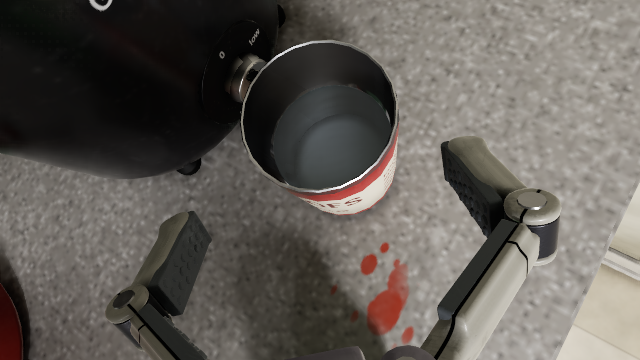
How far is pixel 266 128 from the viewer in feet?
0.645

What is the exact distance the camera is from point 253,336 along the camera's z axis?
254 millimetres

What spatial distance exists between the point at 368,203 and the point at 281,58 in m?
0.105

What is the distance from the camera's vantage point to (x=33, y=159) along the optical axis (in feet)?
0.684

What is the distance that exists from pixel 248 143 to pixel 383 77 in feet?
0.231

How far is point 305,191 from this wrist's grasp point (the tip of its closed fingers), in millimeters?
24

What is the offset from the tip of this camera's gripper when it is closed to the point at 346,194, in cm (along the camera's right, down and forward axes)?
(1.4, 0.2, 3.8)

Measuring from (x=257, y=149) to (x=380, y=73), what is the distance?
7.1cm

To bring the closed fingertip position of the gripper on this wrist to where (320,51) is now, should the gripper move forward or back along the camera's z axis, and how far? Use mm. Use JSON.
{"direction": "forward", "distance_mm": 43}

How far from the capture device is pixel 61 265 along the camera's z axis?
297 mm

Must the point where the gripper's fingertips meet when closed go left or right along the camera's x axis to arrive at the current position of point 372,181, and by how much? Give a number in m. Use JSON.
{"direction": "right", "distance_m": 0.027}

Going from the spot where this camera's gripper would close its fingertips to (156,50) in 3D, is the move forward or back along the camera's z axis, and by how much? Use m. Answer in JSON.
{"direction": "forward", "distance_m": 0.042}

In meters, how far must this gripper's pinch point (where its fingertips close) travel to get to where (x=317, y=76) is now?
0.093

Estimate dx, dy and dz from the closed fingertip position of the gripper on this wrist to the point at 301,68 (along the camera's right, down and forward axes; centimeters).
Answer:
(-0.9, -6.4, 5.6)

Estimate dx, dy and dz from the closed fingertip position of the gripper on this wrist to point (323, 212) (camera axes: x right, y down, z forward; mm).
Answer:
(4, 20, 132)

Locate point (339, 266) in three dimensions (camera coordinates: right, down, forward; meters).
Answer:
(0.014, 0.063, 0.252)

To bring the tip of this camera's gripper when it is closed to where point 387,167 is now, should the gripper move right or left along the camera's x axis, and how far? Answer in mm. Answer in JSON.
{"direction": "right", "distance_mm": 36}

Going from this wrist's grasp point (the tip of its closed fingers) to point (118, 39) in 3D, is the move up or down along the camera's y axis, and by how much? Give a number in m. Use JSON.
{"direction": "up", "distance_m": 0.067}

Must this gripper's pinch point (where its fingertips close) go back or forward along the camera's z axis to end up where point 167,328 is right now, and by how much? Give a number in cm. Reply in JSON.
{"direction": "back", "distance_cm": 4.3}

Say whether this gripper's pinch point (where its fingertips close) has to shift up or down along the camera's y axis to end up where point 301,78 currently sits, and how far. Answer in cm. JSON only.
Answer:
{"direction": "up", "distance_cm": 6.2}
